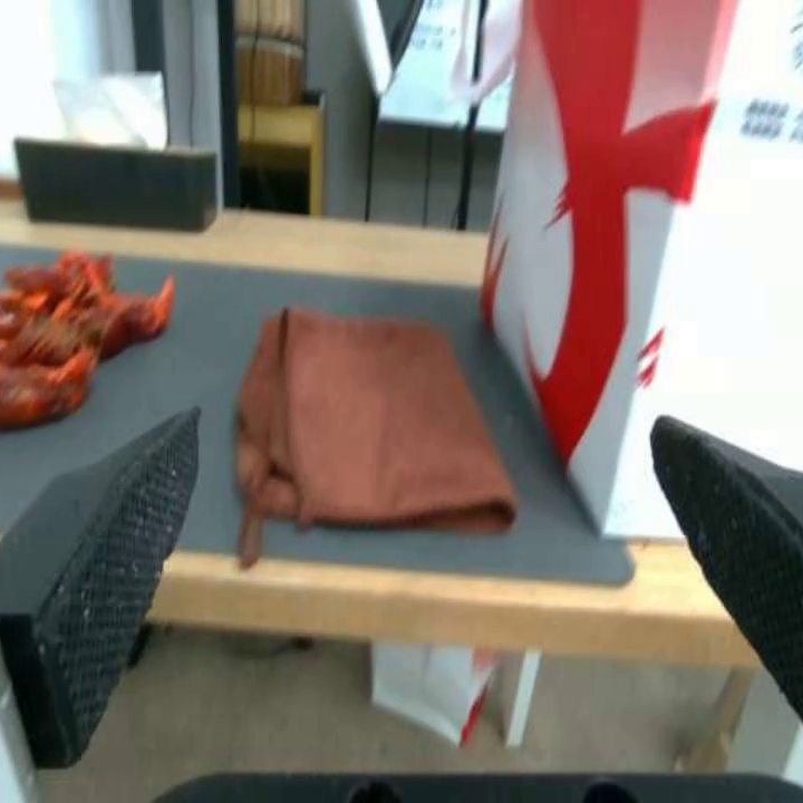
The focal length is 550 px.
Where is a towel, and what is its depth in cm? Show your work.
Pixel: (371, 429)
Opposite edges: (235, 442), (480, 408)
Apparent span = √((480 − 235)² + (442 − 408)²) = 247 px
True span ≈ 16.6 cm
Depth = focal length × true span ÷ apparent span = 550 × 16.6 ÷ 247 = 37.0 cm
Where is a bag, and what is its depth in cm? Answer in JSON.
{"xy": [710, 258], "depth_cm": 24.9}
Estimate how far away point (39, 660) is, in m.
0.07
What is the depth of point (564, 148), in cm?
31.4
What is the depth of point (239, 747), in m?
1.01
